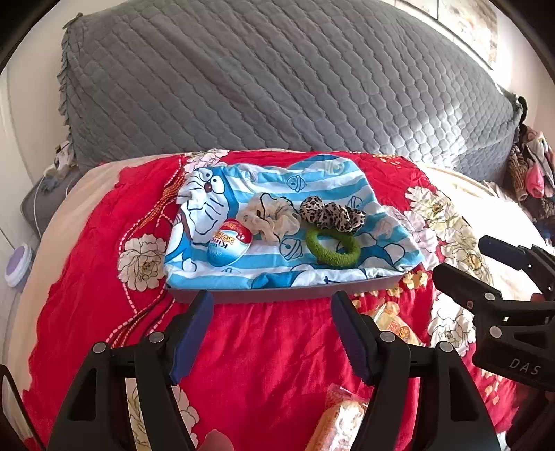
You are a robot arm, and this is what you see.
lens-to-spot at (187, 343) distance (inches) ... 3.0
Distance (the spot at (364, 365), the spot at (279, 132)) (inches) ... 22.8
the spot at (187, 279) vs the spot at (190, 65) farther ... spot at (190, 65)
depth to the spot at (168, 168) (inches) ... 16.5
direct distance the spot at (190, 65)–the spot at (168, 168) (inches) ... 11.3
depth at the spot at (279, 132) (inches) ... 21.0
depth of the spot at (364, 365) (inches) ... 2.5
